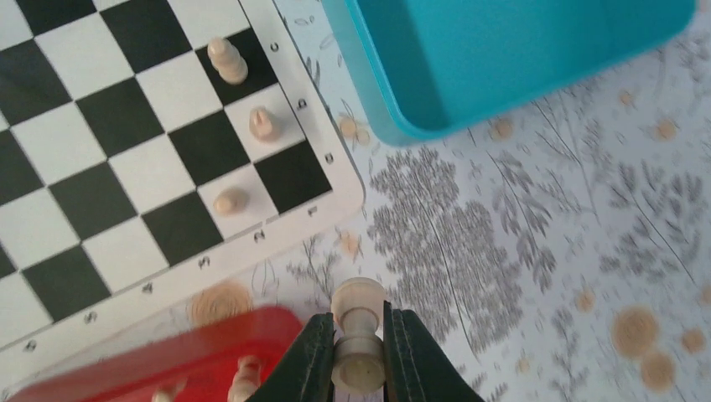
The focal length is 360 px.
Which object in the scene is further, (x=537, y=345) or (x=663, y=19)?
(x=537, y=345)

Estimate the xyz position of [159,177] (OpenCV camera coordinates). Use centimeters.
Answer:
(-11.9, -1.6, 21.6)

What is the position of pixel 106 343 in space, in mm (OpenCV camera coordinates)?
(-155, 86, 219)

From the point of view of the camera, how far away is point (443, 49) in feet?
0.77

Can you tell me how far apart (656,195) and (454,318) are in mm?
181

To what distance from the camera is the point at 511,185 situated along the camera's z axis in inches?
9.88

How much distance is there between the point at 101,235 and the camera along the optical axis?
0.701ft

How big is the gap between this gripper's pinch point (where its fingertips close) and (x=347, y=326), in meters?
0.005

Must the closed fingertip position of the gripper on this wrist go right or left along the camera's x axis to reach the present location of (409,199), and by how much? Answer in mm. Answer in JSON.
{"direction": "right", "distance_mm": 33}

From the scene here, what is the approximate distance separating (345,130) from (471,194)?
0.317 feet

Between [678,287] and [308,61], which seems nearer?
[308,61]

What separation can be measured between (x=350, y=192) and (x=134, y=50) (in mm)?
153

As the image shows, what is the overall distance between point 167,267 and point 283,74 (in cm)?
13.9

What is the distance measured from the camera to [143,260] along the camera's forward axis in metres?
0.22

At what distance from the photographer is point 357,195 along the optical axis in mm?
234

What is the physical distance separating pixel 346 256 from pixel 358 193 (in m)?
0.04

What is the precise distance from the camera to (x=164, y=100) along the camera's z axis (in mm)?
213

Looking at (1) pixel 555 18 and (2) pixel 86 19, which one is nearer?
(2) pixel 86 19

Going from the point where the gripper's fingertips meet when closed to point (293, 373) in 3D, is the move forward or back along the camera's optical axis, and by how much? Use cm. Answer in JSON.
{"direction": "back", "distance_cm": 3.3}

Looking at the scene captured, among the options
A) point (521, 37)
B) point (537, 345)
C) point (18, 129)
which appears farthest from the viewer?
point (537, 345)

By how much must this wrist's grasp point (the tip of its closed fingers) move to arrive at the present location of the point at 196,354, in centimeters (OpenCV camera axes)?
(-8.7, 4.6, 9.4)

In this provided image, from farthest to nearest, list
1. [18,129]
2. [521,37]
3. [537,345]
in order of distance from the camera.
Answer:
[537,345]
[521,37]
[18,129]

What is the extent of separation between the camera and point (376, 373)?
82 mm

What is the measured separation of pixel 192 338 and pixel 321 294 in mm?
81

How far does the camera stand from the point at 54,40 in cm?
20.2

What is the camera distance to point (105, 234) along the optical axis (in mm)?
214

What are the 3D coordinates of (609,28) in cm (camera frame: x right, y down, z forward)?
(17.4, -12.2, 24.6)
